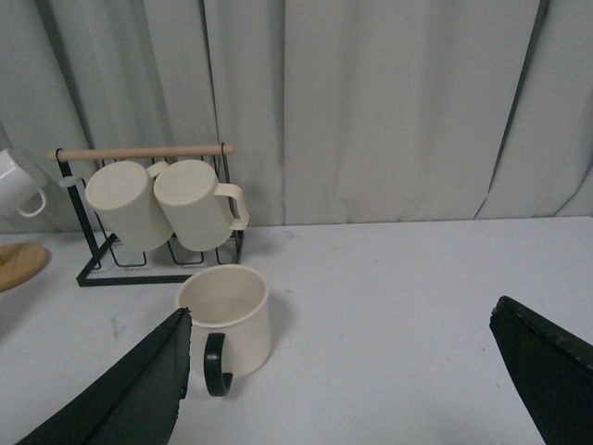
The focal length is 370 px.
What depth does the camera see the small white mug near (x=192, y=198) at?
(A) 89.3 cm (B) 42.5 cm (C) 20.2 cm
(B) 42.5 cm
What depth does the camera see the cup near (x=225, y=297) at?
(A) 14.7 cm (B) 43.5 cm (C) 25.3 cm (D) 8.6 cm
(B) 43.5 cm
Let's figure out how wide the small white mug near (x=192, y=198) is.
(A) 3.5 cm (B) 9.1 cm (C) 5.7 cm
(B) 9.1 cm
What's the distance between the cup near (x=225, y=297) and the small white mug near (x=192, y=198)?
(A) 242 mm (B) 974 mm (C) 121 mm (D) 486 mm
(C) 121 mm
